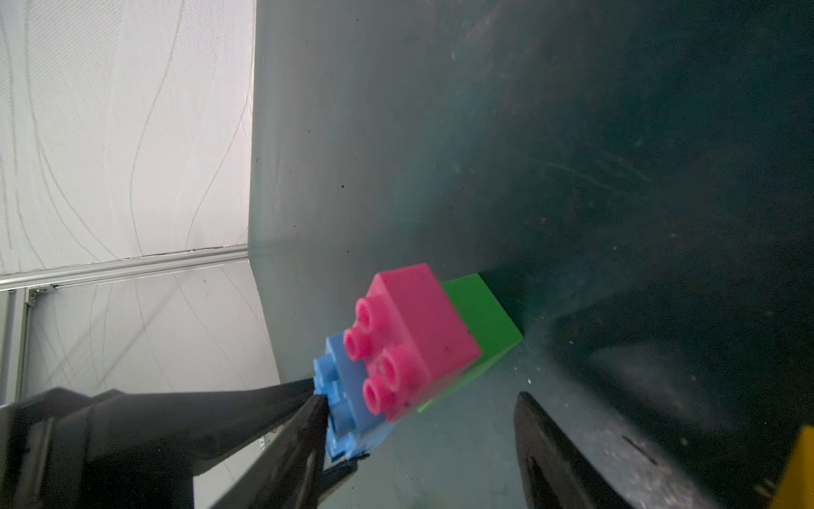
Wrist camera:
Seen from the gripper's frame, the fingertips reach the pink cube by moving 0.2 centimeters to the left, 3.1 centimeters up and 0.1 centimeters forward.
The separation between the fingertips and the green brick measures 4.1 centimeters.
